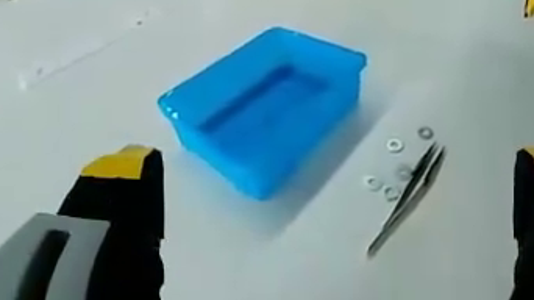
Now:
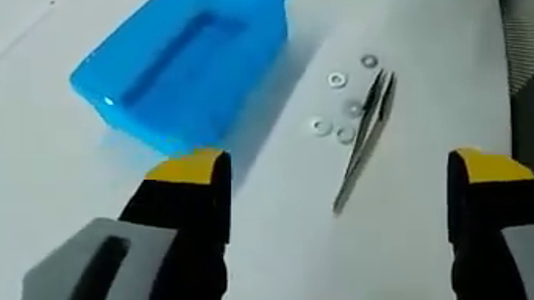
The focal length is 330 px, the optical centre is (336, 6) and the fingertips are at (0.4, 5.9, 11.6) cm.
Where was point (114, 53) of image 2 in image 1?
[201, 87]
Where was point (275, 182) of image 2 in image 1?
[325, 224]
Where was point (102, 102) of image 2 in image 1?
[183, 125]
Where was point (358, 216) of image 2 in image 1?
[391, 260]
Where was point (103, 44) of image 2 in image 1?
[193, 78]
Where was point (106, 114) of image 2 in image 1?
[184, 136]
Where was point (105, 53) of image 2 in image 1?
[193, 86]
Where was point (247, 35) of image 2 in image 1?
[322, 94]
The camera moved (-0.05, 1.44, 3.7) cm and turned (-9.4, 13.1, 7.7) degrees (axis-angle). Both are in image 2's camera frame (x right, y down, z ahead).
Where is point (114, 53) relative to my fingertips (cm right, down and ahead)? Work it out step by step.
In image 1: (201, 87)
Lens distortion: too large to triangulate
Depth by eye ≈ 22.4 cm
Right of the camera ≈ -18.1 cm
Down from the camera ≈ 3.9 cm
Offset = (right, down, depth) - fingertips = (-18.1, 3.9, 22.4) - (0.4, 5.9, 11.6) = (-18.5, -2.0, 10.8) cm
Between the fingers? no
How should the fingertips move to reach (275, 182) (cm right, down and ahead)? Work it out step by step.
In image 1: (325, 224)
Lens distortion: too large to triangulate
Depth by eye ≈ 18.5 cm
Right of the camera ≈ -3.8 cm
Down from the camera ≈ 11.1 cm
Offset = (right, down, depth) - fingertips = (-3.8, 11.1, 18.5) - (0.4, 5.9, 11.6) = (-4.2, 5.2, 6.9) cm
Between the fingers? no
